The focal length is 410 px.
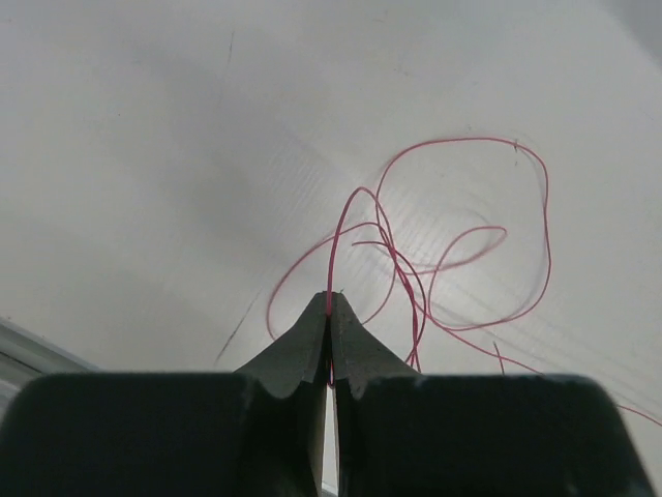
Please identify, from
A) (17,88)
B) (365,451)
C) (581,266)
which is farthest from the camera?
(581,266)

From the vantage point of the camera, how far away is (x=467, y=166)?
25.6 centimetres

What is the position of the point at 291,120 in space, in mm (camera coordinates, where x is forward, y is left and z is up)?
(244, 18, 85)

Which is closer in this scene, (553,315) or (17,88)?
(17,88)

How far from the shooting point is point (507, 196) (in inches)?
10.30

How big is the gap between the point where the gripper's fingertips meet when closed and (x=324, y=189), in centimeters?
12.2

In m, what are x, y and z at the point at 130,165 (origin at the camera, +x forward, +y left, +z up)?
(0.246, 0.115, 0.058)

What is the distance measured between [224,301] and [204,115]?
0.386 ft

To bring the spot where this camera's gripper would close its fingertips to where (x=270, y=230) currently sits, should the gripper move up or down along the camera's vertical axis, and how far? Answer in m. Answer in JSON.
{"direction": "up", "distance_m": 0.036}

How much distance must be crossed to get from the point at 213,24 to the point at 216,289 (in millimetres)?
160

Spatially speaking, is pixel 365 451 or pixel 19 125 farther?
pixel 19 125

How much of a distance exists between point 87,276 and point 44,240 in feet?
0.11

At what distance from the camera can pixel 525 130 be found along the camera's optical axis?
25.3cm

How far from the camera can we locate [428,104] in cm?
24.6

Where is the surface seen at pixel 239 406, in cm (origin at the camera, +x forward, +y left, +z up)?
(3.0, 0.6, -1.1)

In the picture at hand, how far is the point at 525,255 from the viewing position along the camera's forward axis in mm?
271

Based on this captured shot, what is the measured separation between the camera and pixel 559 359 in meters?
0.29

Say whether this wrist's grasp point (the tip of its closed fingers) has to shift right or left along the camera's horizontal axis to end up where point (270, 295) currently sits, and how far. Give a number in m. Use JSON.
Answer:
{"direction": "left", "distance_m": 0.032}

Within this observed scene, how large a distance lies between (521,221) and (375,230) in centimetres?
10.0

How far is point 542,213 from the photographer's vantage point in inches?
10.45

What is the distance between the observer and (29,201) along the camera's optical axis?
247 mm

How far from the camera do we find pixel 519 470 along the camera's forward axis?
0.03 meters

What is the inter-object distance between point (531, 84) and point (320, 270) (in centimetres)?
18.0

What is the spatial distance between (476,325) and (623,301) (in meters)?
0.11

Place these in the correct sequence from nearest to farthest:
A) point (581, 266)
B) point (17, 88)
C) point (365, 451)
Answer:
point (365, 451) → point (17, 88) → point (581, 266)

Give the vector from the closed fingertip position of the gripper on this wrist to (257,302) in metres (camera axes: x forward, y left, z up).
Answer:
(0.120, 0.041, -0.011)
